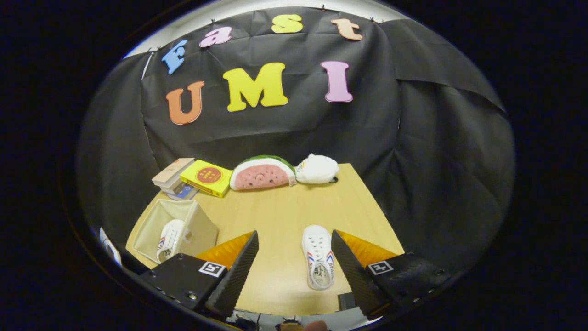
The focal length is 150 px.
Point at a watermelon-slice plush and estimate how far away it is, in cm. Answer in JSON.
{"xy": [264, 171], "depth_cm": 61.4}
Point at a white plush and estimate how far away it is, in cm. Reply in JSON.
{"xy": [317, 169], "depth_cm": 61.6}
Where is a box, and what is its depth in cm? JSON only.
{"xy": [205, 175], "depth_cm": 62.8}
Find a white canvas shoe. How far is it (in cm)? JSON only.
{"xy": [317, 251], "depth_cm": 30.3}
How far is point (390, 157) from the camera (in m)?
0.925
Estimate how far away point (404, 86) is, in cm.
58.8
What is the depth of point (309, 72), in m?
0.672
